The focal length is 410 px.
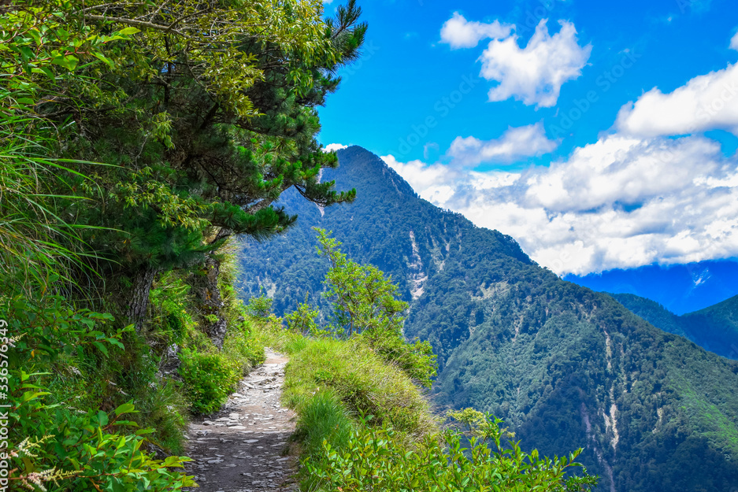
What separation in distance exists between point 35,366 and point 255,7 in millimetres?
3329

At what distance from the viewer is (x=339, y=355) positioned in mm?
10688

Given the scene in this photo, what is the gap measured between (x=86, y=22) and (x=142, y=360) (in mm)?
4644

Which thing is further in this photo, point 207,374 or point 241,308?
point 241,308

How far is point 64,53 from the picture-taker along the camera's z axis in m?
2.11

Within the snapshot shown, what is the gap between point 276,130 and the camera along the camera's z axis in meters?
7.16

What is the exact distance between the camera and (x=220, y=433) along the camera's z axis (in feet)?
24.7

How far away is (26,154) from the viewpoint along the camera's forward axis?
294cm

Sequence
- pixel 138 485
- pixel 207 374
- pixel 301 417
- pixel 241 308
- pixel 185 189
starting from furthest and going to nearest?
pixel 241 308 > pixel 207 374 > pixel 301 417 > pixel 185 189 > pixel 138 485

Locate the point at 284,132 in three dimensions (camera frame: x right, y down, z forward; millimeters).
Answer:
(-1502, -2018, 7270)

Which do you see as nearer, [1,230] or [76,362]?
[1,230]

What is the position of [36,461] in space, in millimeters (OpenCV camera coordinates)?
(-1805, 1173, 2255)

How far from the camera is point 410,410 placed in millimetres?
8571

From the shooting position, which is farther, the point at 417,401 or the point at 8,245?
the point at 417,401

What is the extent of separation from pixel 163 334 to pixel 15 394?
17.1 ft

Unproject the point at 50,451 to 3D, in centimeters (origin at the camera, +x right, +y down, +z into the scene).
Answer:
(-191, 124, 249)

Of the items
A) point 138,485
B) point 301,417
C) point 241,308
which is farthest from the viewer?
point 241,308

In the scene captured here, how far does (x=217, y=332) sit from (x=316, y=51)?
370 inches

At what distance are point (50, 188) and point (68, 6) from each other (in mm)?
1786

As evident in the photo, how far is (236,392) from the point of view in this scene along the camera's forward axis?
1027 centimetres

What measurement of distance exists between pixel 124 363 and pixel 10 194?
362 centimetres

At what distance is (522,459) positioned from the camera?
3627 mm

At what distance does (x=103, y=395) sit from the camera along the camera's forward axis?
16.1 feet
